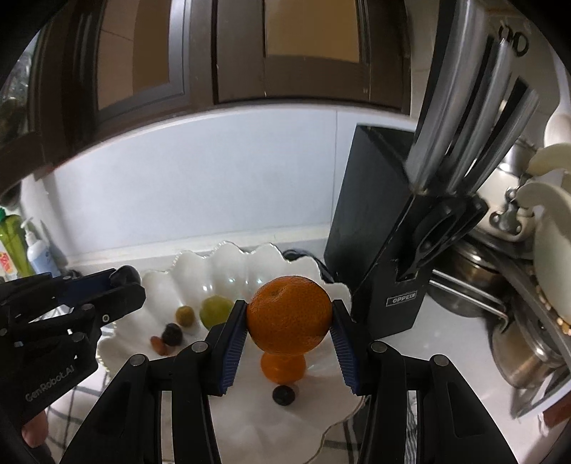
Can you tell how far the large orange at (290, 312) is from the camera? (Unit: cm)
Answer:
9.8 centimeters
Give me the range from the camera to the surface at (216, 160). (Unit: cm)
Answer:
27.8 centimeters
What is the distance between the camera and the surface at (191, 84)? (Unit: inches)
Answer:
10.1 inches
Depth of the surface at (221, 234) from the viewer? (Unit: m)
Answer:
0.347 meters
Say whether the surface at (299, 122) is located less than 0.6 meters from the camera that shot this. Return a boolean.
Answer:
true
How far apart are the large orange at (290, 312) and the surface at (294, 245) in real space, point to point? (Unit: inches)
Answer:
10.3 inches
